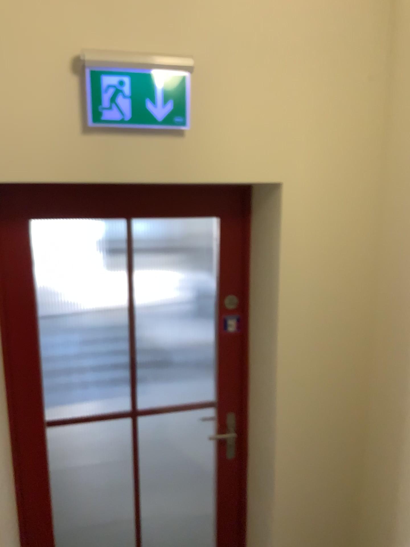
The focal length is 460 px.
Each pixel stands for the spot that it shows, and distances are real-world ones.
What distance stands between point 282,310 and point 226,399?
0.61 meters

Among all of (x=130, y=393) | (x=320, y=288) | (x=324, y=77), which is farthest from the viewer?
(x=130, y=393)

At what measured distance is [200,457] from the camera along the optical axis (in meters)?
3.59

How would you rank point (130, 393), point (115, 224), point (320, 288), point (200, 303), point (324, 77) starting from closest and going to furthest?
point (324, 77) < point (320, 288) < point (115, 224) < point (130, 393) < point (200, 303)

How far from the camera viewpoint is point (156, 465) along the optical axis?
11.4 feet

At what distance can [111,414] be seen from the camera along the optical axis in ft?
6.82

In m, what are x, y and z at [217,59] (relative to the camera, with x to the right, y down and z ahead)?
(0.04, -0.69, 1.50)

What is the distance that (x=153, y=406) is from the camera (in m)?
2.19

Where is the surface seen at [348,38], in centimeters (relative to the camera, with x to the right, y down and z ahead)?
(49, -80, 160)

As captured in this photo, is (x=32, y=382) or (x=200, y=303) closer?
(x=32, y=382)

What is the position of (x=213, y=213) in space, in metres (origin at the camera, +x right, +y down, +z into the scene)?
(0.03, -0.24, 1.95)

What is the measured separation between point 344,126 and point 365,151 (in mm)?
126

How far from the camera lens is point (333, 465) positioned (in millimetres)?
1923

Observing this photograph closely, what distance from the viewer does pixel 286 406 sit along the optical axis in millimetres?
1812

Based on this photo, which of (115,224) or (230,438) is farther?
(230,438)

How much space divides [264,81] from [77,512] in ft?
9.31

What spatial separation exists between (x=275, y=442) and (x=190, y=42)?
1485 mm

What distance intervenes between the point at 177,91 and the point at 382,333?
3.49ft

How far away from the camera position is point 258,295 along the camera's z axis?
1.92m

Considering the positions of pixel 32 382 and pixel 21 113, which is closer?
pixel 21 113

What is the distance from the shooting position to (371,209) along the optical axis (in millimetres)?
1729

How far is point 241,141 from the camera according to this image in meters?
1.58

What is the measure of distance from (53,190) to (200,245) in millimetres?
1717
